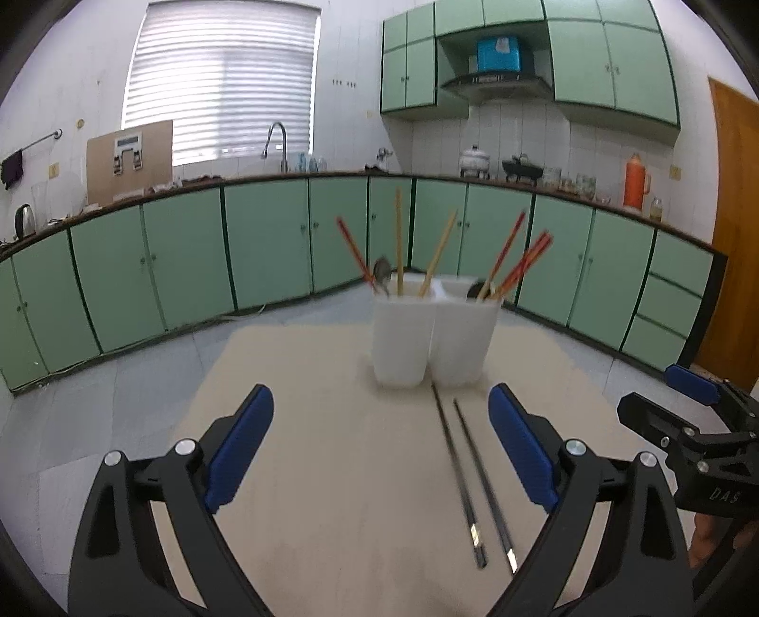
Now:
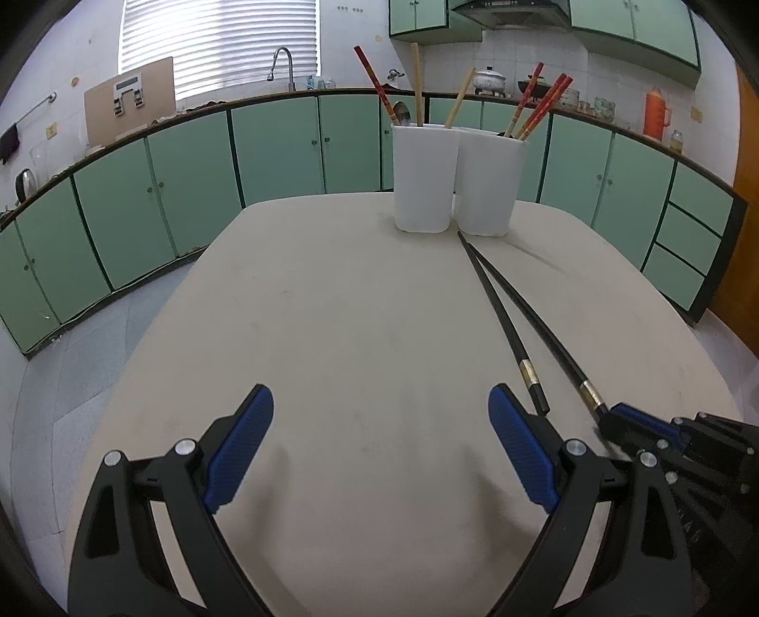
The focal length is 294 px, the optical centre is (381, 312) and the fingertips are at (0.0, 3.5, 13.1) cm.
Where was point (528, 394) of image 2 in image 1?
[474, 553]
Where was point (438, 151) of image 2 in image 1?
[414, 322]
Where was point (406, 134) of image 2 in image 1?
[385, 308]
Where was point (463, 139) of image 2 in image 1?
[438, 310]
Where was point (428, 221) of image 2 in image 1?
[404, 377]
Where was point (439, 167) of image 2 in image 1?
[414, 334]
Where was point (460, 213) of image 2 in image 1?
[435, 362]
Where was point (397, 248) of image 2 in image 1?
[373, 406]
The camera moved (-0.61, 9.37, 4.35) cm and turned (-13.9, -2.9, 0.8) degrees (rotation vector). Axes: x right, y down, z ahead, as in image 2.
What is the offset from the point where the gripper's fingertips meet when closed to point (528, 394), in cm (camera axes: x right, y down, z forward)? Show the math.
Same point in image 1: (474, 553)
Lens distortion: too large to triangulate
Estimated depth ≈ 15.7 cm
Right of the camera ≈ 8.9 cm
Down from the camera ≈ 5.0 cm
From the fingertips = (right, down, depth) - fingertips = (8.9, 5.0, 15.7) - (0.0, 3.5, 13.1) = (8.9, 1.5, 2.6) cm
Between the fingers? no
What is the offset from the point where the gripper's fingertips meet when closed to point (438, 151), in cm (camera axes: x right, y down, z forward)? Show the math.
Same point in image 1: (414, 322)
Lens distortion: too large to triangulate
Estimated depth ≈ 26.1 cm
Right of the camera ≈ 5.8 cm
Down from the camera ≈ -16.3 cm
From the fingertips = (right, down, depth) - fingertips = (5.8, -16.3, 26.1) - (0.0, 3.5, 13.1) = (5.8, -19.8, 13.0) cm
Between the fingers? no
